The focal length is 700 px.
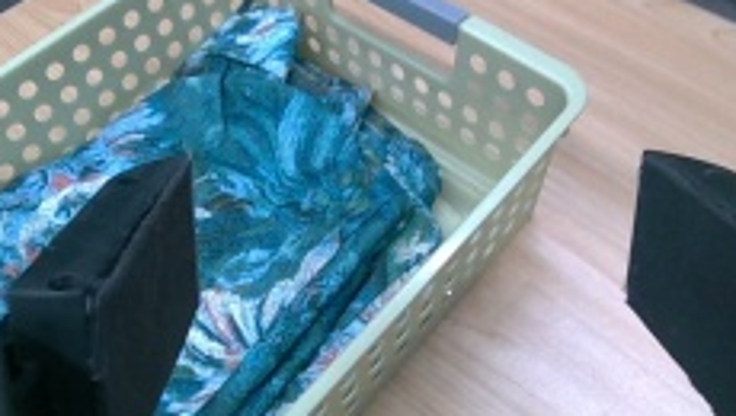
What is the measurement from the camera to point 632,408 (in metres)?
0.289

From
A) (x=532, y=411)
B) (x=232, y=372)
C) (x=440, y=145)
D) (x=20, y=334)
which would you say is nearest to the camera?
(x=20, y=334)

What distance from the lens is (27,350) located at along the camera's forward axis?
66 millimetres

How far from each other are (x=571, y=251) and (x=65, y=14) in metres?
0.345

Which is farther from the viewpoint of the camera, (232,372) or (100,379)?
(232,372)

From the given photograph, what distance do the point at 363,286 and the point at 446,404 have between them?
2.34 inches

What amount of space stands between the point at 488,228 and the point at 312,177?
82mm

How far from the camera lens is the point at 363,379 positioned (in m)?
0.264

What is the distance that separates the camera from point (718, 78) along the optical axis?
381 millimetres

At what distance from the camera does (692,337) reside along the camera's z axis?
0.088 metres

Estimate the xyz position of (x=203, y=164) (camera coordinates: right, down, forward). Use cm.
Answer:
(-7.8, -2.1, 32.7)

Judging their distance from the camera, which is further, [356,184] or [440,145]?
[440,145]

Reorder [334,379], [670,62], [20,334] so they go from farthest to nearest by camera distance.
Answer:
[670,62] > [334,379] > [20,334]

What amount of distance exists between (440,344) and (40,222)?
0.623 ft

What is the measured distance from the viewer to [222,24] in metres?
0.377

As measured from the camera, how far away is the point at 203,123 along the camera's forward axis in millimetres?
346

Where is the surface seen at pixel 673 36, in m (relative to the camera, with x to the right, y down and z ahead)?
(0.177, -0.099, 0.399)

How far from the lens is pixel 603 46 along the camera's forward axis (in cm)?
39.9

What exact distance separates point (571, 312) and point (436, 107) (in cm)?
11.3

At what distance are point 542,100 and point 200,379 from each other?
0.177 m

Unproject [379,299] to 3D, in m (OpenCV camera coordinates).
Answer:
(0.004, 0.036, 0.284)

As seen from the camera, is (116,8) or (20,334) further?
(116,8)

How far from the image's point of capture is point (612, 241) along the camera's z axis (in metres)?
0.330
